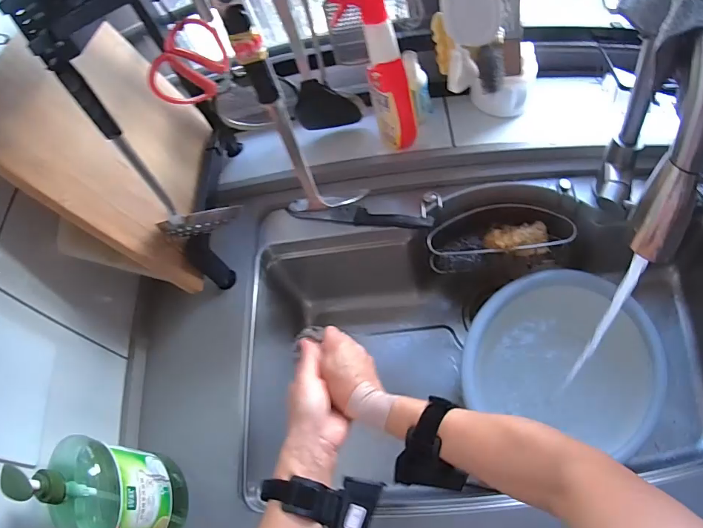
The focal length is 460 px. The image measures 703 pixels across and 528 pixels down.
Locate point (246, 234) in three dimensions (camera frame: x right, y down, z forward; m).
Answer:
(-0.161, -0.047, 0.689)

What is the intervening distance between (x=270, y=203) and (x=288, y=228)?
51mm

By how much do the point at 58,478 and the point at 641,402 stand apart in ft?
2.439

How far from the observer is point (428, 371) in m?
0.760

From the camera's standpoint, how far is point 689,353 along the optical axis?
2.107 feet

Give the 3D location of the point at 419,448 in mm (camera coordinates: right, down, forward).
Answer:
(63, 171, 398)

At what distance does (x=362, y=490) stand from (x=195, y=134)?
548 mm

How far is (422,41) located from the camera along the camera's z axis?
56.9 cm

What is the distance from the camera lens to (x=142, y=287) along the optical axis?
661 millimetres

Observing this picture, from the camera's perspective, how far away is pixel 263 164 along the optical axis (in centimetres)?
74.0

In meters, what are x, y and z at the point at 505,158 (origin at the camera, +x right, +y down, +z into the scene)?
(0.227, -0.161, 0.643)

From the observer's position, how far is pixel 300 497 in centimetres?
37.0

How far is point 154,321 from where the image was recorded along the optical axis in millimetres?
644

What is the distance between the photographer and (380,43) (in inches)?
20.80

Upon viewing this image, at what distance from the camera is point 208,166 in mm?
645
